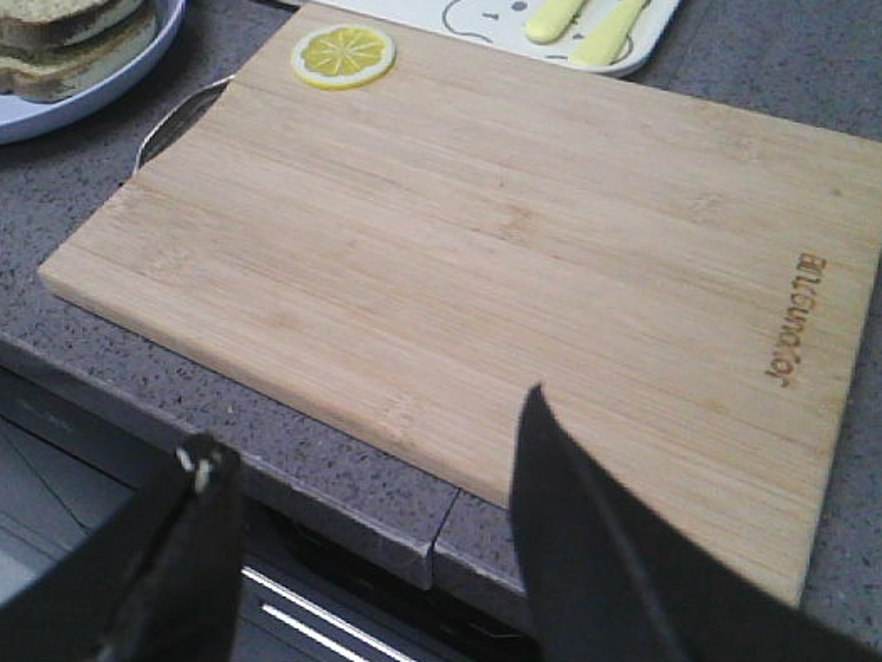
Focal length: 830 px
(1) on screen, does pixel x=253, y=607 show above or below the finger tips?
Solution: Below
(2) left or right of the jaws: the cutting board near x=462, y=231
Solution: Right
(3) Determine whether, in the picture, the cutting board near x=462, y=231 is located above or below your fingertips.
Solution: Above
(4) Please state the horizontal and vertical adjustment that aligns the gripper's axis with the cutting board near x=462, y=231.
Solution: 4.4 centimetres right, 4.8 centimetres down
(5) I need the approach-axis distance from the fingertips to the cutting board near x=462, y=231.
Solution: 26.0 centimetres
